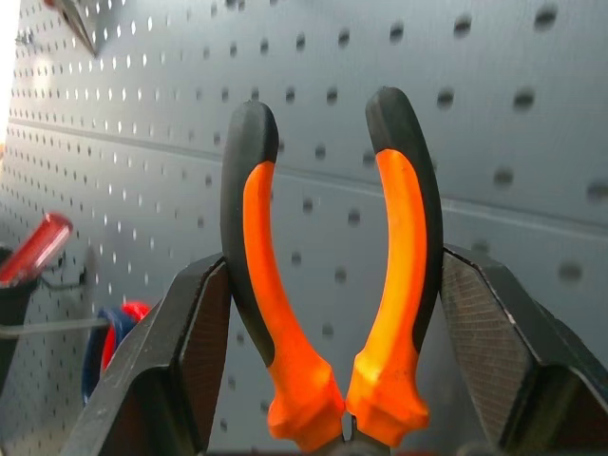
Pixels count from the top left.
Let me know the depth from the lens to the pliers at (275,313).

8.5 centimeters

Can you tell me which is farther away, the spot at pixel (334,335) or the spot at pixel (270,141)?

the spot at pixel (334,335)

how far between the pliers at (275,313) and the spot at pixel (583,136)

9.7 centimeters

